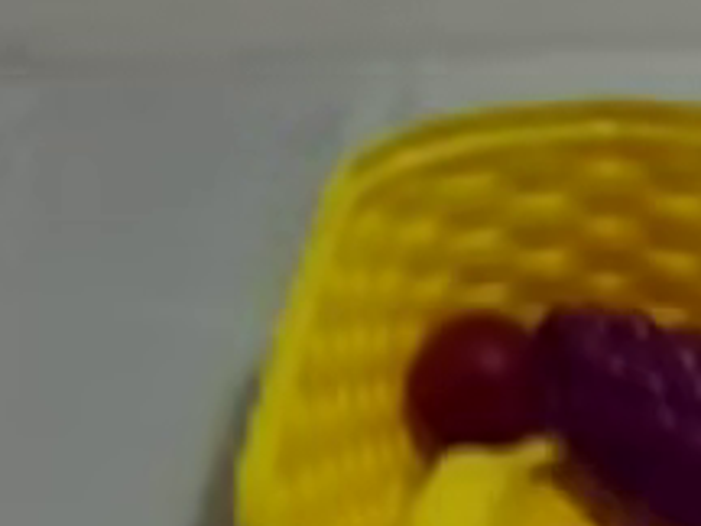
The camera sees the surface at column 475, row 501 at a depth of 39.2 centimeters.
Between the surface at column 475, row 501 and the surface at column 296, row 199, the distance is 22.9 centimeters.
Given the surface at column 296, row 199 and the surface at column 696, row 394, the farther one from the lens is the surface at column 296, row 199.
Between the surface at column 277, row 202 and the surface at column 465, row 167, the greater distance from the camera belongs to the surface at column 277, row 202.
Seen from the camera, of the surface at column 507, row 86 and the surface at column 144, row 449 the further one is the surface at column 507, row 86.
